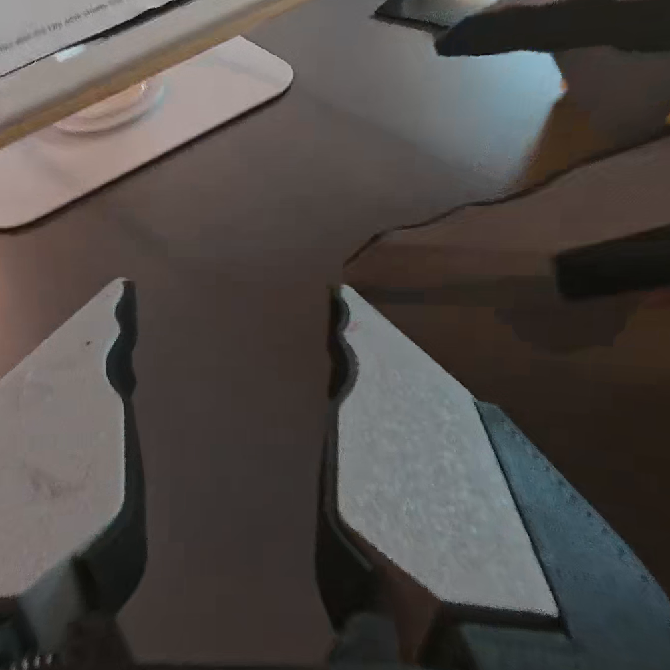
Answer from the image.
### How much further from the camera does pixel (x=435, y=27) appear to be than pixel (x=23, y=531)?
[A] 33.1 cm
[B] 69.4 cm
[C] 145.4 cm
[A] 33.1 cm

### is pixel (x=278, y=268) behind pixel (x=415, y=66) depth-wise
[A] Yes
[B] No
[B] No

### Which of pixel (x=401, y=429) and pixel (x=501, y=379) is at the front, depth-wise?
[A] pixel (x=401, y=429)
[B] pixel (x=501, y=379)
[A] pixel (x=401, y=429)

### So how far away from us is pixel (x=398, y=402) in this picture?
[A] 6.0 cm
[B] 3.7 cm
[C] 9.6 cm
[C] 9.6 cm

